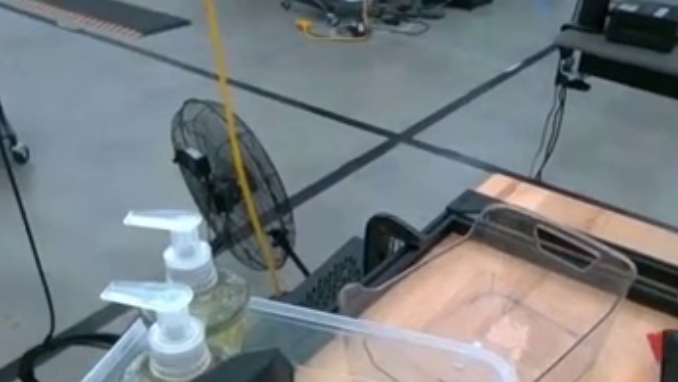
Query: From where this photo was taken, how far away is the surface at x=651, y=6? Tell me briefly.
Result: In this image, the depth of the surface at x=651, y=6 is roughly 105.1 centimetres.
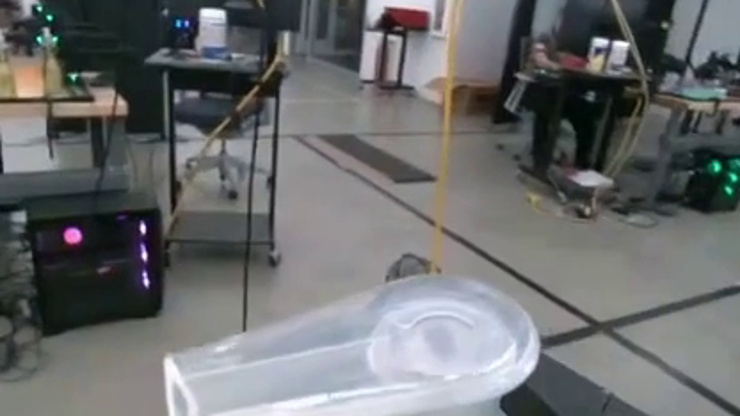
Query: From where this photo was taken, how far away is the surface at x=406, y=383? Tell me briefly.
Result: In this image, the depth of the surface at x=406, y=383 is roughly 6.9 centimetres.
